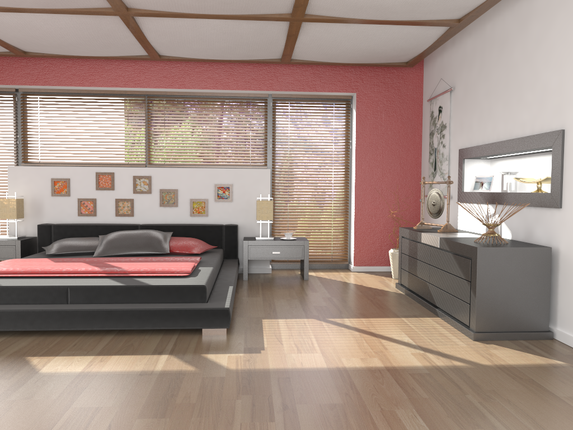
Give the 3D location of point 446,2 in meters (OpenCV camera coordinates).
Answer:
(1.17, -1.55, 3.62)

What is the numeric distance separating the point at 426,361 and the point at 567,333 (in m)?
1.06

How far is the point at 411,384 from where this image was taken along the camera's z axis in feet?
8.12

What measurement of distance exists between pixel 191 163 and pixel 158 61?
3.94ft

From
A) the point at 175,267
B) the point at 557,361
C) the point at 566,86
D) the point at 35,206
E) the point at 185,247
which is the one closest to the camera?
the point at 557,361

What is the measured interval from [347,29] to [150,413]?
11.4 ft

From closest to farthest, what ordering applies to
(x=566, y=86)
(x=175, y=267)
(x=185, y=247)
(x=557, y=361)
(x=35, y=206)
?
(x=557, y=361) < (x=566, y=86) < (x=175, y=267) < (x=185, y=247) < (x=35, y=206)

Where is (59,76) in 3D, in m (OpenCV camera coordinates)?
(-2.55, -1.55, 5.56)

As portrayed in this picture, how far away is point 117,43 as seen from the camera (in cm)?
473

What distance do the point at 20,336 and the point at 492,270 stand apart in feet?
10.1

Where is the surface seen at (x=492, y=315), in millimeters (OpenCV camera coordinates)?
(1339, 654, 3232)

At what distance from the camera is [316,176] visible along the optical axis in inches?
237

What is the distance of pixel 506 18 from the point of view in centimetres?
395

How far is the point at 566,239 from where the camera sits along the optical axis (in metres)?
3.18

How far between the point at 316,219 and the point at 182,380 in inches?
149

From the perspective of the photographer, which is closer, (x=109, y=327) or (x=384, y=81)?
(x=109, y=327)

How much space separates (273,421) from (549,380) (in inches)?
58.5

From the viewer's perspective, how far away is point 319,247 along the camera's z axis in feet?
20.0

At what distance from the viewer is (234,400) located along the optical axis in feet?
7.46

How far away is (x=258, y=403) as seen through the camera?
2240 mm

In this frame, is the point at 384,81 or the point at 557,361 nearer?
the point at 557,361

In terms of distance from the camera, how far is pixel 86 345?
120 inches

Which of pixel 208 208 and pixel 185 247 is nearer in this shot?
pixel 185 247
